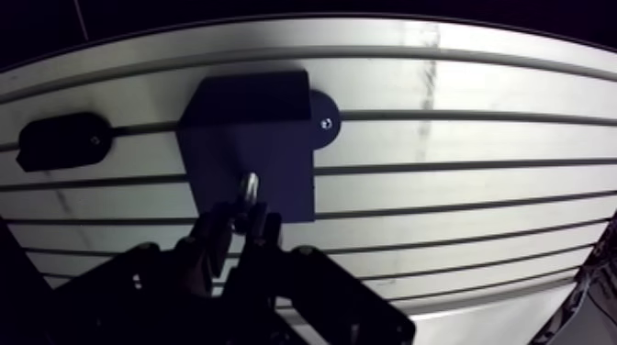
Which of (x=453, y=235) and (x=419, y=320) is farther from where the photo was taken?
(x=419, y=320)

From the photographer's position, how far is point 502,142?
27.5 centimetres

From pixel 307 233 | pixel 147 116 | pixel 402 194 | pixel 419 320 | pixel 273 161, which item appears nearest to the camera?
pixel 273 161

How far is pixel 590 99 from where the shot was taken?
0.803 ft

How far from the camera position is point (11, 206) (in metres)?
0.30

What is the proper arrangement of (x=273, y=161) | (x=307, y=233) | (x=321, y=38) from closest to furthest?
1. (x=273, y=161)
2. (x=321, y=38)
3. (x=307, y=233)

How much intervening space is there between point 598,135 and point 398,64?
24.4 centimetres

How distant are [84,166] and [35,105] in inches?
2.88

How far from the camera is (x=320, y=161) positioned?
0.28 m

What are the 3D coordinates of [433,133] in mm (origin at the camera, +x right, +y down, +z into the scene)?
(103, -39, 268)

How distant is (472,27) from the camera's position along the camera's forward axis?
0.21 metres

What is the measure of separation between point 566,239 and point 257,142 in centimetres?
42.4

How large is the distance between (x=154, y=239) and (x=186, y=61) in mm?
190

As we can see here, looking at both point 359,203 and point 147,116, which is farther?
point 359,203

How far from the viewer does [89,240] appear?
333 mm

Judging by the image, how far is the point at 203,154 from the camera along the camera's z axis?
0.19 metres

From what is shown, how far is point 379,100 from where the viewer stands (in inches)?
9.81

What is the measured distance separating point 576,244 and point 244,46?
1.572 feet

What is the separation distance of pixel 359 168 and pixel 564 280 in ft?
1.38

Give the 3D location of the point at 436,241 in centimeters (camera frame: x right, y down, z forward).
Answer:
(14.0, 6.4, 35.3)

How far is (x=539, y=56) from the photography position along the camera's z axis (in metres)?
0.22

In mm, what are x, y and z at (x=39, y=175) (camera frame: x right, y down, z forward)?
(-264, -6, 278)

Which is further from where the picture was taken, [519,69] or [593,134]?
[593,134]
